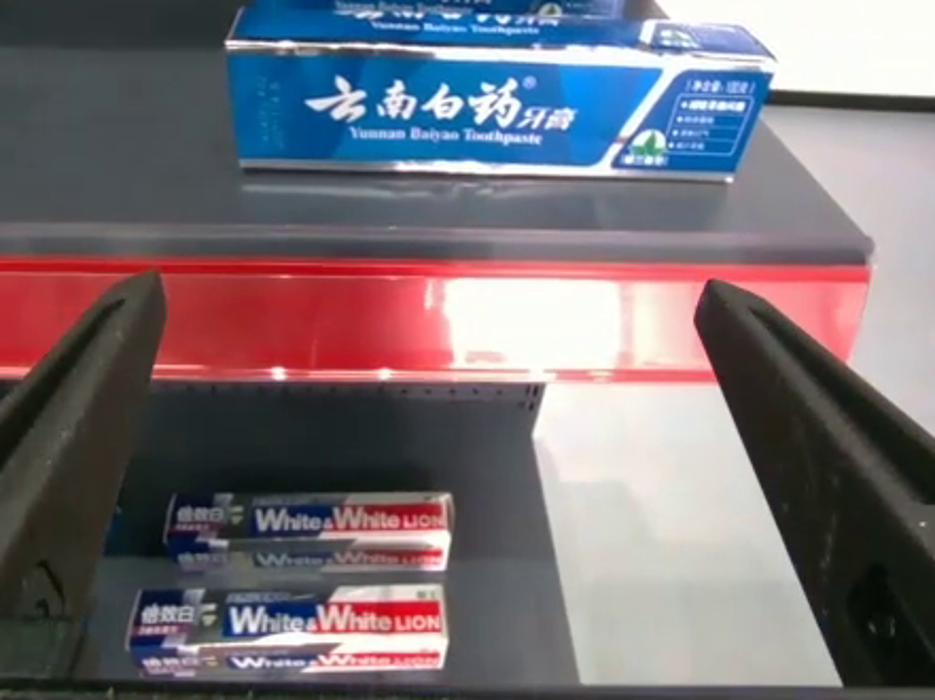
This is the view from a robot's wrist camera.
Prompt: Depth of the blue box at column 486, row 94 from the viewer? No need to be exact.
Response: 23 centimeters

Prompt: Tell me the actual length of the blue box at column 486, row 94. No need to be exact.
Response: 18 centimeters

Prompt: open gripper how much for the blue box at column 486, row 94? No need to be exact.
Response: 5 centimeters

